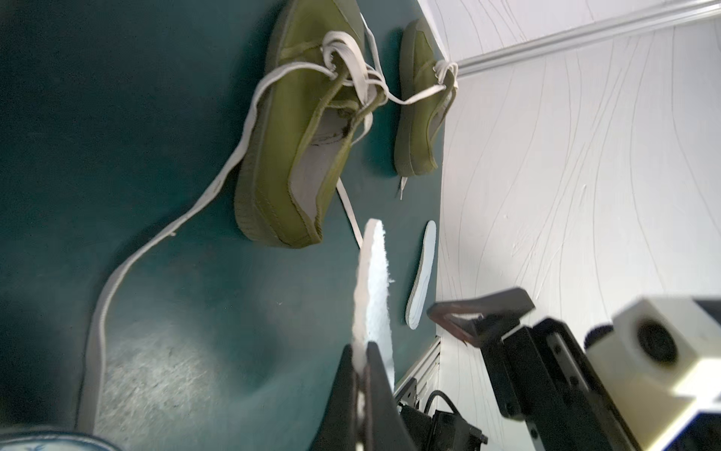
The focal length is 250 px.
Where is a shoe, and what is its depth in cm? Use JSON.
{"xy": [424, 69], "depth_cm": 39.5}
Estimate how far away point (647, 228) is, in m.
0.510
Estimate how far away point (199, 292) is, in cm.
18.4
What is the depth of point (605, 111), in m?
0.549
